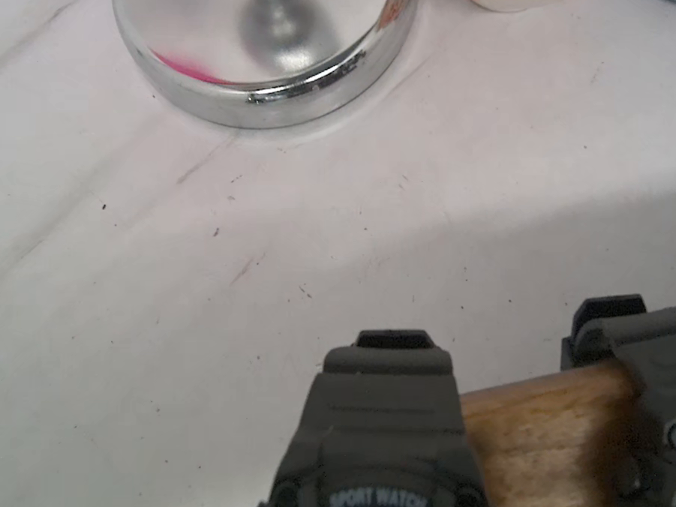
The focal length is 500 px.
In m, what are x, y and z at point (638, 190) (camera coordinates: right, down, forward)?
(0.130, -0.026, 0.208)

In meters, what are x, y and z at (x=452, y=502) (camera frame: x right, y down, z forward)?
(0.017, 0.034, 0.073)

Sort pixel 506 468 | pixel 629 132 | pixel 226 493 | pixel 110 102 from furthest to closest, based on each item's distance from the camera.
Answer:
1. pixel 110 102
2. pixel 629 132
3. pixel 226 493
4. pixel 506 468

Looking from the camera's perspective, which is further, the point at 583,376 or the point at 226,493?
the point at 226,493

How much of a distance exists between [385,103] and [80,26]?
15.9 centimetres

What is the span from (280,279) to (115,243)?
0.07 meters

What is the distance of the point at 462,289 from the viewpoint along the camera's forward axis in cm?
20.5

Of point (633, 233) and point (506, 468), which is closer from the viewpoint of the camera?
point (506, 468)

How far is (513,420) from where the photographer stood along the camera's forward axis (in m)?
0.11

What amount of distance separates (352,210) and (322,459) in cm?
14.7

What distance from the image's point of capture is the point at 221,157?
0.23 m

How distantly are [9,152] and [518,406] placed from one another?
24.8 centimetres

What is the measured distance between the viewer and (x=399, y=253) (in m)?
0.21

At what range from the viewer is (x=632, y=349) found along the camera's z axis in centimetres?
11.3

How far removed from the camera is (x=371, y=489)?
7.4cm

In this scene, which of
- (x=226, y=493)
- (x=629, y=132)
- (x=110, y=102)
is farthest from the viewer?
(x=110, y=102)

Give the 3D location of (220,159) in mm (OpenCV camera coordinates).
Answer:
(-52, -40, 235)

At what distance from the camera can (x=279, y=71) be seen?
0.725 feet

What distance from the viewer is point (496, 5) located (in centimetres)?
22.4

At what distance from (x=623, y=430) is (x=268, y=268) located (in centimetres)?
14.6

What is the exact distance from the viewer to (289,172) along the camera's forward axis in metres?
0.23

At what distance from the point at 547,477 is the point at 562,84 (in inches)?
6.98

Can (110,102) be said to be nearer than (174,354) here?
No
